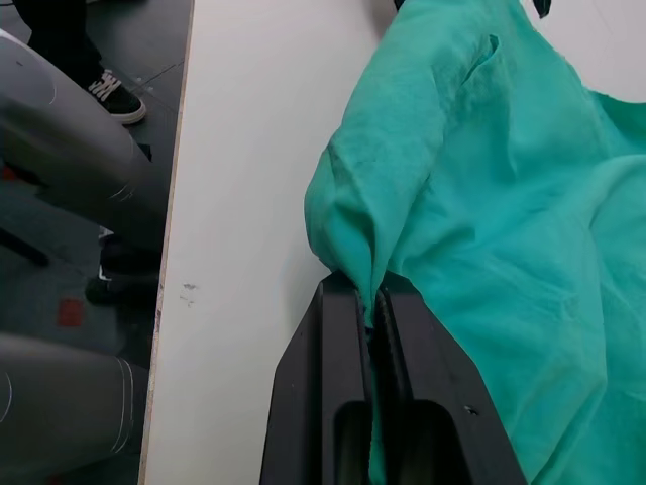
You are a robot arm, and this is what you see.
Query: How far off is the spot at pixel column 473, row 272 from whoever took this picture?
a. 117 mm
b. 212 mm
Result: a. 117 mm
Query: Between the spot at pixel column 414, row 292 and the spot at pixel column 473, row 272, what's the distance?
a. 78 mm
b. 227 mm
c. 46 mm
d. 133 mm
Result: c. 46 mm
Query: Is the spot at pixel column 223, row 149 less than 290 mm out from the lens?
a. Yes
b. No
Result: a. Yes
